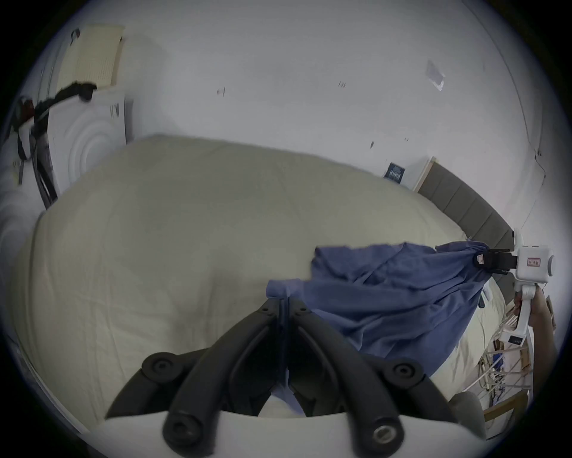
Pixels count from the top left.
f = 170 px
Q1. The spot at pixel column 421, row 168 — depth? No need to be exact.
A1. The spot at pixel column 421, row 168 sits about 107cm away.

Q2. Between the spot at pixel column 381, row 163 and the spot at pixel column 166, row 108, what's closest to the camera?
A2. The spot at pixel column 166, row 108 is closer to the camera.

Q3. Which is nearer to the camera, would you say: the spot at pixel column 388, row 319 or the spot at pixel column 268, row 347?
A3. The spot at pixel column 268, row 347 is nearer the lens.

